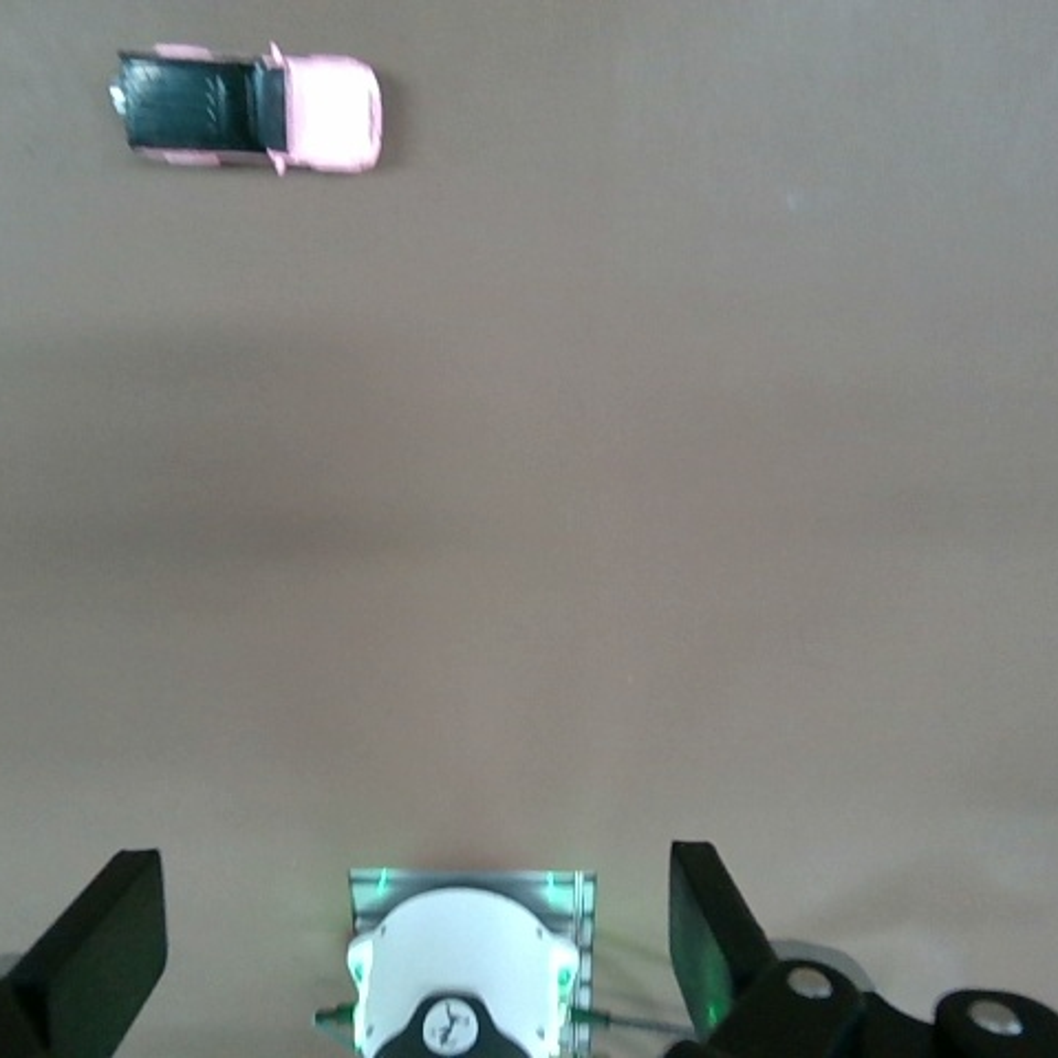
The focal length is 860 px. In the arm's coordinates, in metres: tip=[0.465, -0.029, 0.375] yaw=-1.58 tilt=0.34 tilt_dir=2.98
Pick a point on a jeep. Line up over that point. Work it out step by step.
Jeep: pixel (252, 113)
Spot straight below the gripper: (490, 378)
Gap right in the image ≈ -0.114 m
Gap up in the image ≈ 0.145 m
Image right, in the arm's axes = (cos(yaw), sin(yaw)) = (cos(-1.58), sin(-1.58)) = (-0.009, -1.000)
Image up, in the arm's axes = (-sin(yaw), cos(yaw)) = (1.000, -0.009)
Move = gap right × image right + gap up × image up = -0.114 × (-0.009, -1.000) + 0.145 × (1.000, -0.009) = (0.146, 0.113) m
New position = tip + move = (0.465, -0.029) + (0.146, 0.113) = (0.611, 0.084) m
Length of the move = √(0.146² + 0.113²) = 0.185 m
Lined up before moving (within 0.02 m)? 0.185 ≥ 0.02, so no
